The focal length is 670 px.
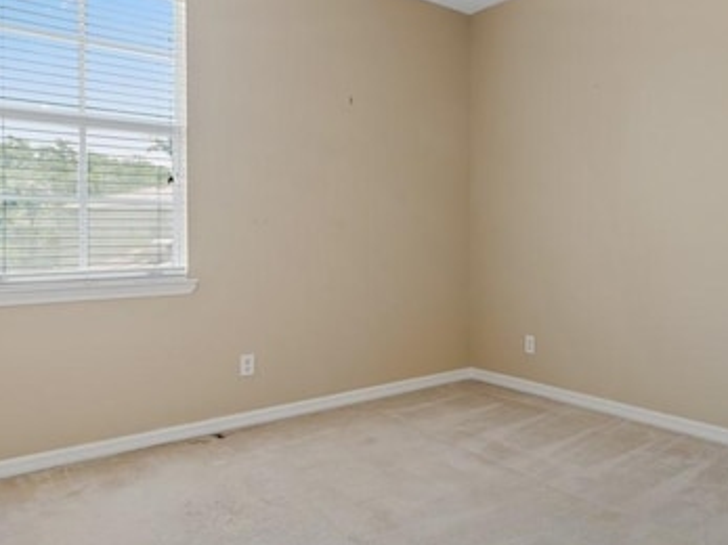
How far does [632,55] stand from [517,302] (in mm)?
1809

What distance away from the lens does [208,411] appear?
393 centimetres

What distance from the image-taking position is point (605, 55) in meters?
3.80

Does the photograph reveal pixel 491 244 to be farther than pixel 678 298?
Yes

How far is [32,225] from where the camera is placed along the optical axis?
345 centimetres

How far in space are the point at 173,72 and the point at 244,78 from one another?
1.23 ft

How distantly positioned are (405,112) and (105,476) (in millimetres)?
2774

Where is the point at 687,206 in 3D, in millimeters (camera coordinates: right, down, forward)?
(1760, -358, 3372)

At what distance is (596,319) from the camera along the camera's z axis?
3.95 metres

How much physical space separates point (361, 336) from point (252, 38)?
1941 millimetres

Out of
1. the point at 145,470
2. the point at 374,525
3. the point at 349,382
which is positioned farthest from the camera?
the point at 349,382

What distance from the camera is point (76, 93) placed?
3.52m

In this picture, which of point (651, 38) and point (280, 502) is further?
point (651, 38)

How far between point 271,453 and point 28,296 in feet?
4.40

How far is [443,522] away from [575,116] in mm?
2621

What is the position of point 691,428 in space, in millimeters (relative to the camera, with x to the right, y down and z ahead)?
(1774, 855, 3394)

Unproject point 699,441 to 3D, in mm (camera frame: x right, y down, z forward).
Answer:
(1769, 898, 3295)

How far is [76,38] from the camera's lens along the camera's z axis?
350cm

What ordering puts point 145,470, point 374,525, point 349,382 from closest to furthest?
point 374,525 → point 145,470 → point 349,382

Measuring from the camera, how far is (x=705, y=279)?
3299 millimetres

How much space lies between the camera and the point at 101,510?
297 cm

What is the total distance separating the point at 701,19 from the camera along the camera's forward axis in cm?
324

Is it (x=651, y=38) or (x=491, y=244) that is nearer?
(x=651, y=38)
